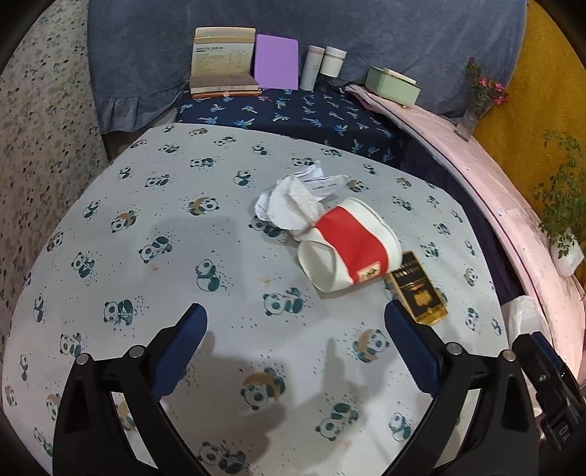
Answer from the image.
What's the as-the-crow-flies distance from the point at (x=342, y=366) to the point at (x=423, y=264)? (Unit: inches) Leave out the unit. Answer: 6.8
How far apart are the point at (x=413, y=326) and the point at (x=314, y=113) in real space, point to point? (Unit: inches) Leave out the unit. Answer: 24.7
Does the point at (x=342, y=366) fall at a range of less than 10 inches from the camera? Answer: yes
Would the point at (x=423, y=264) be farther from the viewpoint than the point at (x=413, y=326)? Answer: yes
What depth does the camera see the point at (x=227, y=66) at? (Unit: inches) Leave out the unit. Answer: 22.3
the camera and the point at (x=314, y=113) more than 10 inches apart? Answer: yes
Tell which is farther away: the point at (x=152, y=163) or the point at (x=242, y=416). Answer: point at (x=152, y=163)
